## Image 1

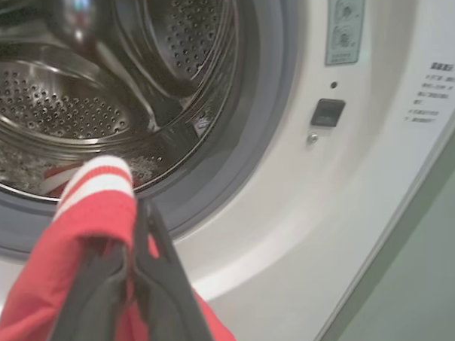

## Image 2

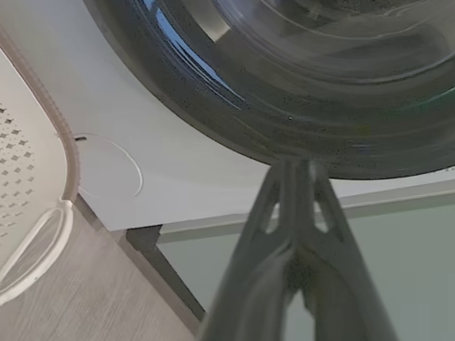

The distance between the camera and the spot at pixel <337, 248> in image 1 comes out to 387 mm.
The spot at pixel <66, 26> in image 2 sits 490 mm from the camera.
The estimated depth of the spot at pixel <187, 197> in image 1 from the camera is 335 mm.
